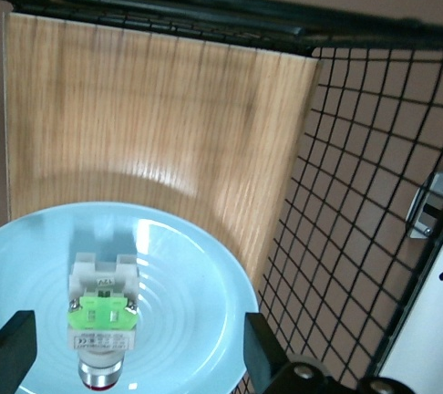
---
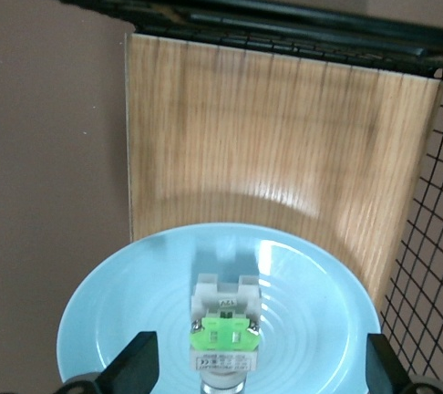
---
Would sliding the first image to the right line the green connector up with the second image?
Yes.
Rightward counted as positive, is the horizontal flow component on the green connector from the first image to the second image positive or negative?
Positive.
